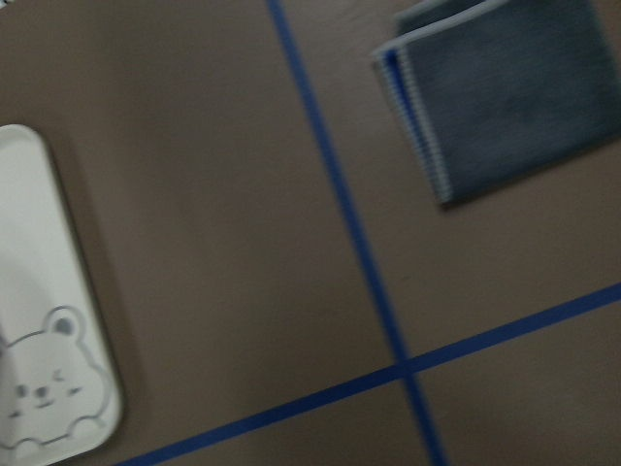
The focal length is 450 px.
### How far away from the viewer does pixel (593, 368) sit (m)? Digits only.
0.285

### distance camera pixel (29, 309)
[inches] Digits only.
14.3

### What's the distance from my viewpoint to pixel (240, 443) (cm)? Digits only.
32.7

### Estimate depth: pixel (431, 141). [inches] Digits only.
11.8

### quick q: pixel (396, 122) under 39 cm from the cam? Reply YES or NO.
YES

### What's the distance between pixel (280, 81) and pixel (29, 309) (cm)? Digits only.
27.2

